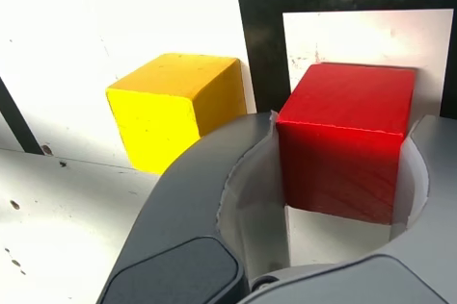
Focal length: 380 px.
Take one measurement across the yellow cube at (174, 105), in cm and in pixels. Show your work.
Actual size: about 5.8 cm
Edges: (122, 137), (239, 67)
Apparent size = sqrt((239 - 122)^2 + (137 - 67)^2) = 136 px
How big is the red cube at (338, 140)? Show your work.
Actual size: about 5.6 cm
Edges: (326, 213), (352, 64)
Apparent size = sqrt((352 - 326)^2 + (213 - 64)^2) = 151 px
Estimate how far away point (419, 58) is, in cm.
13.8
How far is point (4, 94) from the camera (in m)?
0.24
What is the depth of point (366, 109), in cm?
11.4
